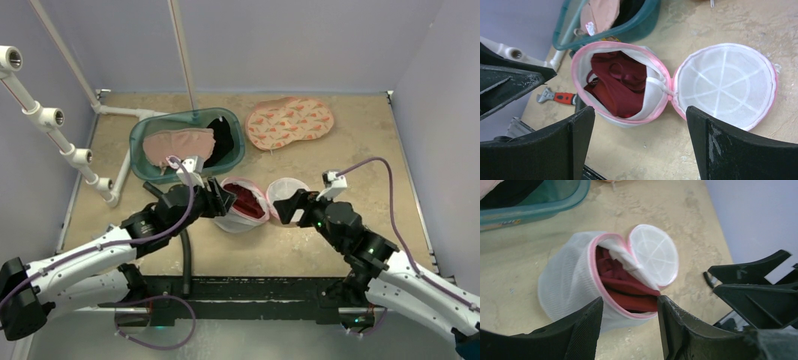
Along the gripper's pointing direction, the red-handled wrench at x=559, y=98 lies ahead of the fingertips by 8.9 inches.
The lateral offset of the red-handled wrench at x=559, y=98 from the gripper fingertips is 10.3 inches left.
